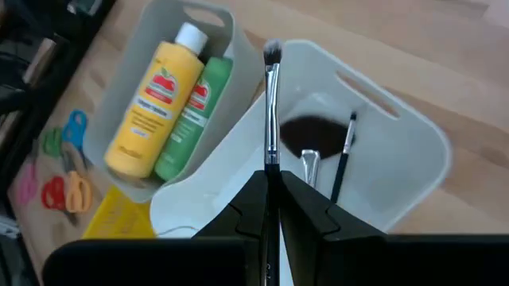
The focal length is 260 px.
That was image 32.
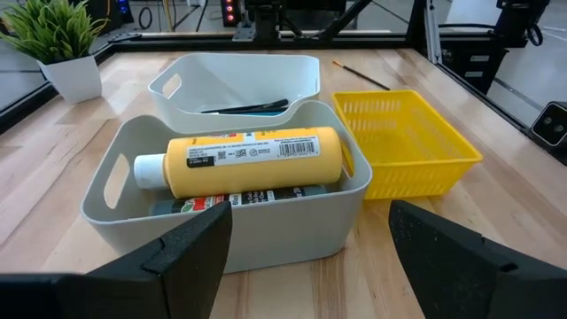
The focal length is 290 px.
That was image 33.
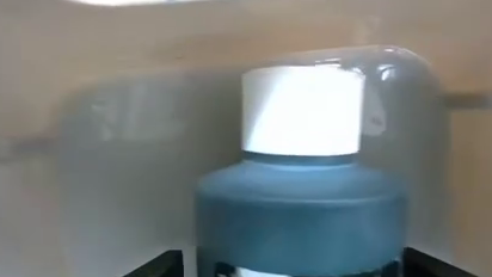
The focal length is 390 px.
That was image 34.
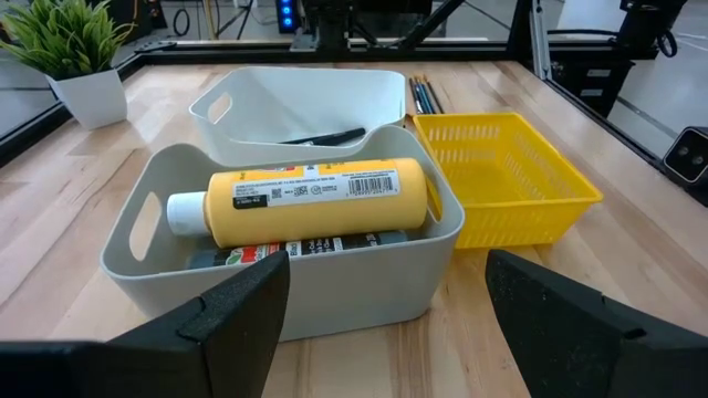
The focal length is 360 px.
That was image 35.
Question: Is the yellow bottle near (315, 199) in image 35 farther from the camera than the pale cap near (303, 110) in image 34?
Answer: yes

